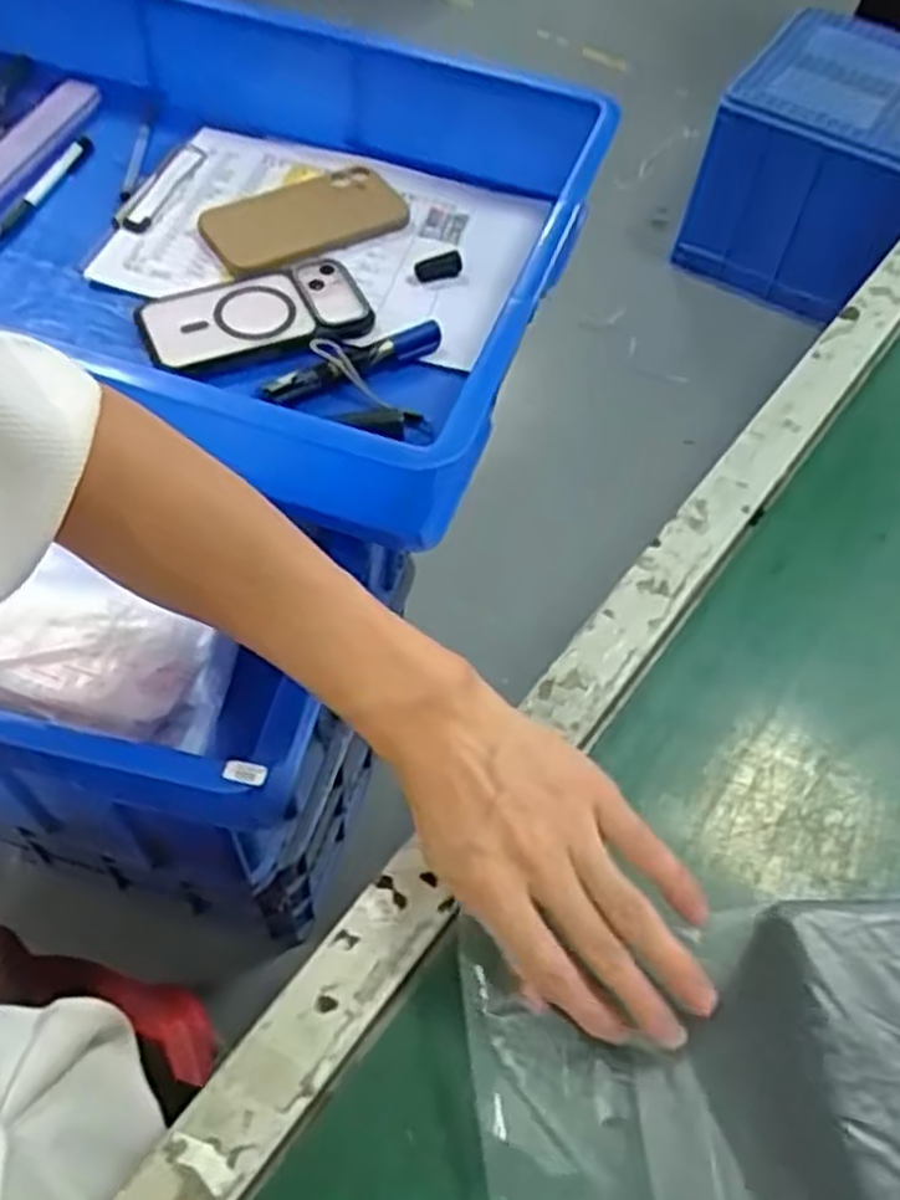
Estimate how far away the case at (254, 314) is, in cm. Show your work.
Endpoints: (142, 336), (363, 294)
Actual span ≈ 15.7 cm
Span in pixels = √((363 − 142)² + (336 − 294)²) = 225 px
Focal length ≈ 930 px
Distance from the camera = focal length × actual span / span in pixels = 930 × 15.7 / 225 = 64.9 cm
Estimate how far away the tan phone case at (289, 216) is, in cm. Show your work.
Endpoints: (210, 249), (397, 191)
Actual span ≈ 15.0 cm
Span in pixels = √((397 − 210)² + (249 − 191)²) = 196 px
Distance from the camera = focal length × actual span / span in pixels = 930 × 15.0 / 196 = 71.2 cm
